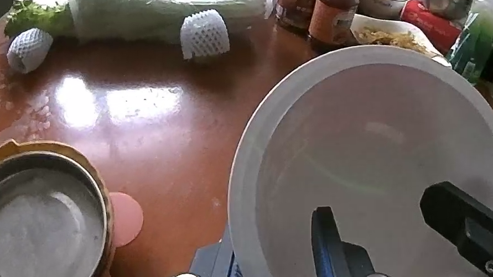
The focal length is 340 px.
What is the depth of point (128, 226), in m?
0.227
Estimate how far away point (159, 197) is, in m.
0.284
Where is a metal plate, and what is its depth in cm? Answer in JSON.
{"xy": [32, 216], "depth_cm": 20.9}
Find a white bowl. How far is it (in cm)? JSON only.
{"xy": [364, 126], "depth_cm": 14.5}
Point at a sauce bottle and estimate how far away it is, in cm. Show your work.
Pixel: (337, 4)
Edges: (315, 0), (357, 7)
Span in the image = sqrt((357 - 315)^2 + (7 - 0)^2) = 43 px
Physical span: about 6.2 cm
Depth = focal length * physical span / span in the image = 340 * 6.2 / 43 = 49.0 cm
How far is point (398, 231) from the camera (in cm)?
14.1
